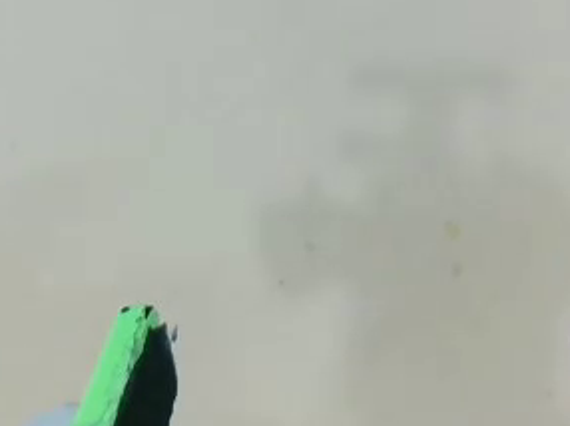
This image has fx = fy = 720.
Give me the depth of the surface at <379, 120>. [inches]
Around 16.8 inches
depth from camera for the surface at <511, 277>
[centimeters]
Around 43.3 centimeters
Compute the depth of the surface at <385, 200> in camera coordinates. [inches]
Around 16.9 inches
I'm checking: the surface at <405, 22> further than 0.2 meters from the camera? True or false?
True
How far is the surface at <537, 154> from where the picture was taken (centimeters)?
Around 43.0 centimeters
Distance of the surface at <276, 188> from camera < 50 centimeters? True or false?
True
